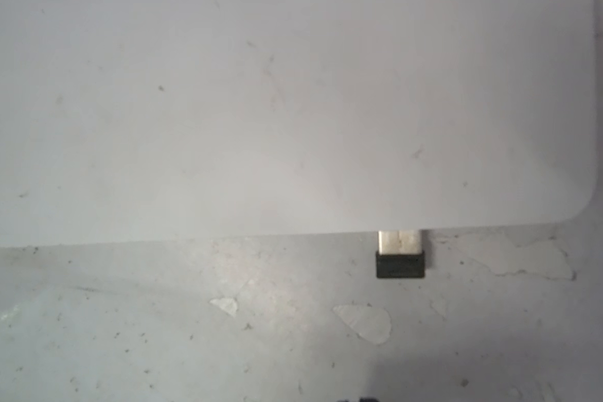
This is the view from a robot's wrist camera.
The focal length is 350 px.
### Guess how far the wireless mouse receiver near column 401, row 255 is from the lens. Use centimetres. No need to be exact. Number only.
10

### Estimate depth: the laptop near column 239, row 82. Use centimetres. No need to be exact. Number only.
10

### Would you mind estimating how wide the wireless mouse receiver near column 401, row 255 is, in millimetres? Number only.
15

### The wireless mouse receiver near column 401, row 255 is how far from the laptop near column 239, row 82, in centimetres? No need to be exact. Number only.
7

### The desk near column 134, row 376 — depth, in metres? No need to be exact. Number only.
0.12

